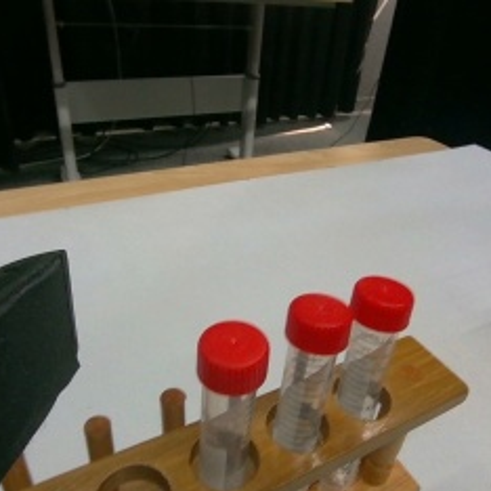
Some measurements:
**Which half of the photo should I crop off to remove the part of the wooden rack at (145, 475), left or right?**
left

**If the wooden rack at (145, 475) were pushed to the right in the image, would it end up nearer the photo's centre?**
yes

